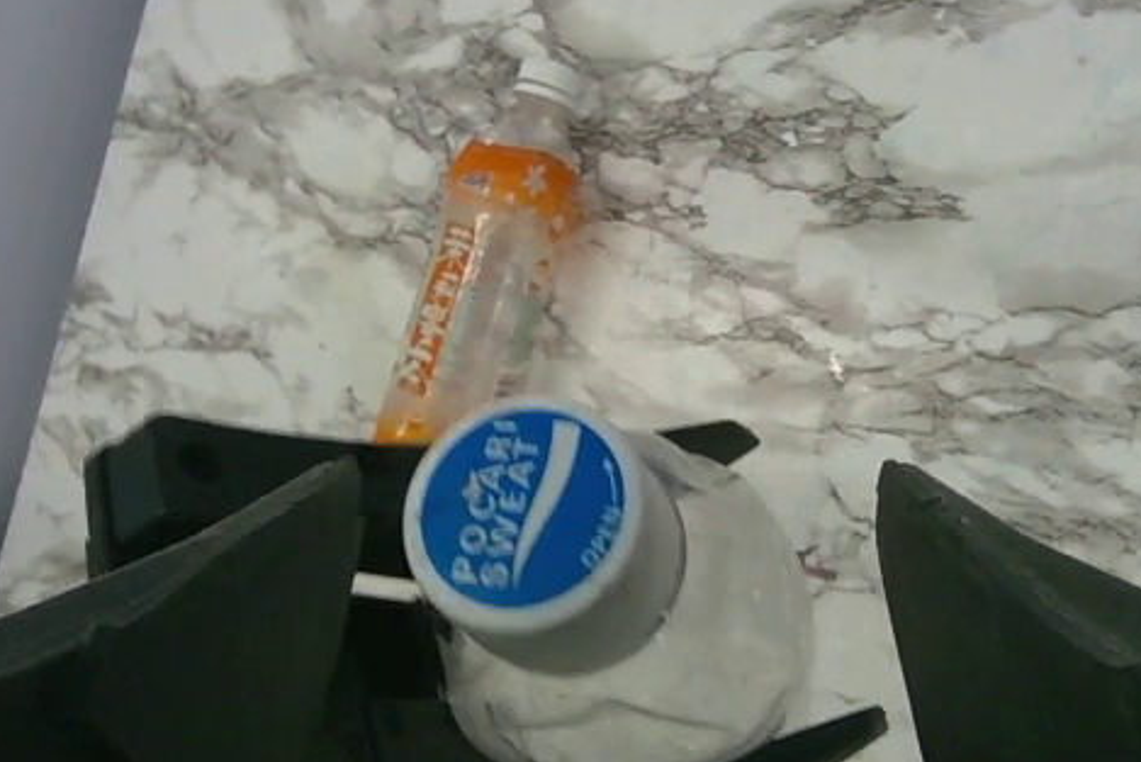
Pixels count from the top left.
The real-world width of the cap at (543, 536) is close to 3.8 centimeters.
Of the two, the bottle at (512, 188) and the cap at (543, 536), the one nearest the camera is the cap.
